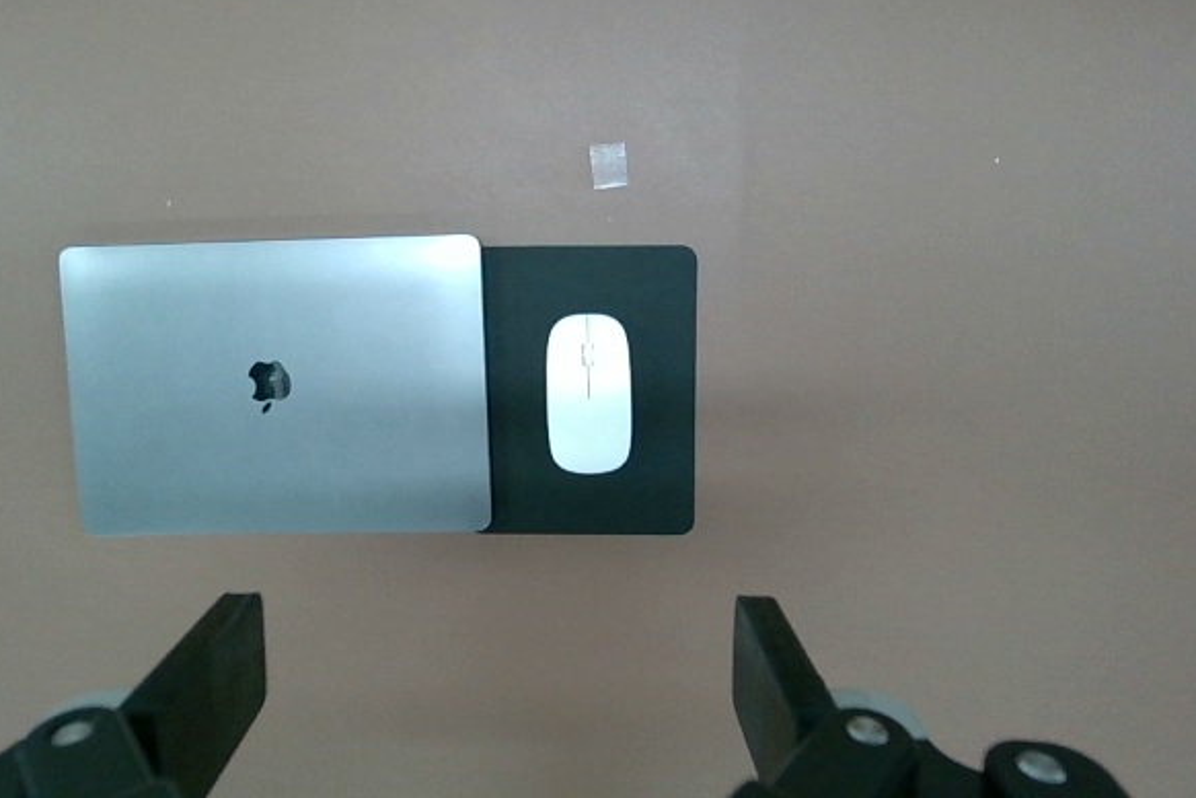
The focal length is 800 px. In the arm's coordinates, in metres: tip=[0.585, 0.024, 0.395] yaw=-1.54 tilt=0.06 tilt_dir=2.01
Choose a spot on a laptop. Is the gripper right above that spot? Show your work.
Laptop: at (278, 387)
Spot straight below the gripper: (569, 338)
Offset right in the picture: about -0.205 m
Offset up in the picture: about -0.030 m
Picture right, in the arm's axes = (cos(yaw), sin(yaw)) = (cos(-1.54), sin(-1.54)) = (0.031, -1.000)
Picture up, in the arm's axes = (-sin(yaw), cos(yaw)) = (1.000, 0.031)
Move = offset right * picture right + offset up * picture up = -0.205 * (0.031, -1.000) + (-0.030) * (1.000, 0.031) = (-0.036, 0.204) m
Target = tip + move = (0.585, 0.024) + (-0.036, 0.204) = (0.549, 0.228) m
Distance to move = sqrt((-0.036)^2 + 0.204^2) = 0.207 m
Lined up (within 0.02 m)? 0.207 >= 0.02, so no
